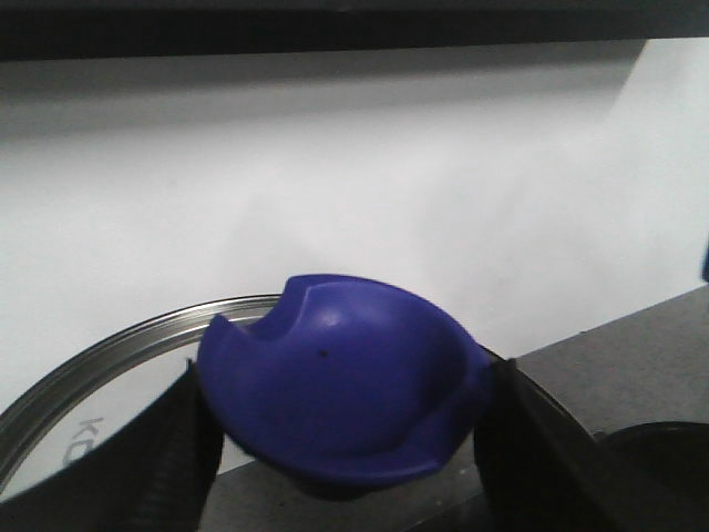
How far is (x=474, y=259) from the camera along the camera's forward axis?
17.26 inches

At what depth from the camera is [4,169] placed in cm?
24.8

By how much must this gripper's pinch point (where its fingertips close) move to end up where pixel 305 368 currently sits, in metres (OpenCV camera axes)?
(-0.010, -0.006, 0.001)

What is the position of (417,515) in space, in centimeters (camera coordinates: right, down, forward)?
(4.3, 18.7, 38.0)

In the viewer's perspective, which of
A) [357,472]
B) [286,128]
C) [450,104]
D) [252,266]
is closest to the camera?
[357,472]

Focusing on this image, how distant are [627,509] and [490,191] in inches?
14.19

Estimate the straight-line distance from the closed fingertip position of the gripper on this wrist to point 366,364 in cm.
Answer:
0.9

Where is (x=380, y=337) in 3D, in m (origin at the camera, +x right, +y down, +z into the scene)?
(0.006, 0.022, 0.128)

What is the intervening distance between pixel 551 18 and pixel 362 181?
0.457 feet

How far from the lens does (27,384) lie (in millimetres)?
294

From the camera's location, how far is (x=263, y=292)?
0.347 meters

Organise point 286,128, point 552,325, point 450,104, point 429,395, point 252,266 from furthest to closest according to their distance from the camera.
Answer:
1. point 552,325
2. point 450,104
3. point 252,266
4. point 286,128
5. point 429,395

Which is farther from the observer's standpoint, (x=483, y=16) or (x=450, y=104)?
(x=450, y=104)

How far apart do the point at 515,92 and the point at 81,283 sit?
0.987ft

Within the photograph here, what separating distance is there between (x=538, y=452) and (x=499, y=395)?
0.056 feet

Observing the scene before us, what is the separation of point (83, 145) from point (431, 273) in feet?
0.836

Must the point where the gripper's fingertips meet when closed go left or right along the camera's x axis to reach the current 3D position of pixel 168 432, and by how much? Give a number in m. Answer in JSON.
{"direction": "left", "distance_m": 0.027}

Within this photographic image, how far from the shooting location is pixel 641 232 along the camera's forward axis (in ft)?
1.789

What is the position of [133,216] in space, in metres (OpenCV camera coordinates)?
(-0.115, -0.014, 0.286)

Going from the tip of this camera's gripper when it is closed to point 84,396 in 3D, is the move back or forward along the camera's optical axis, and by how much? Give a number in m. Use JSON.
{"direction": "forward", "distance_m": 0.048}

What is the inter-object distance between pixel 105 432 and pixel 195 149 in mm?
180

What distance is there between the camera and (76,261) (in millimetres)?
281

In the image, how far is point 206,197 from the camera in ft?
0.990

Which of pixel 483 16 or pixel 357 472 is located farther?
pixel 483 16

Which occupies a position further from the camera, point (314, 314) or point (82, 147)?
point (82, 147)

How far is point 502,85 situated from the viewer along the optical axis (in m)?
0.376

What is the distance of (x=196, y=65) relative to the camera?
0.271 meters
